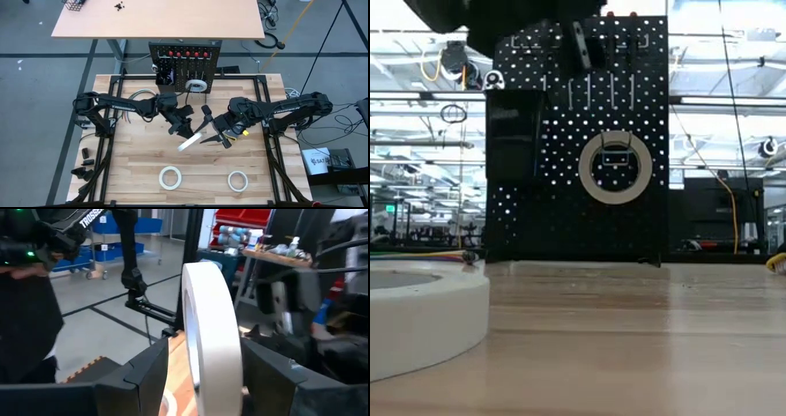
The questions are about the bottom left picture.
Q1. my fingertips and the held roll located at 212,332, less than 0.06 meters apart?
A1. yep

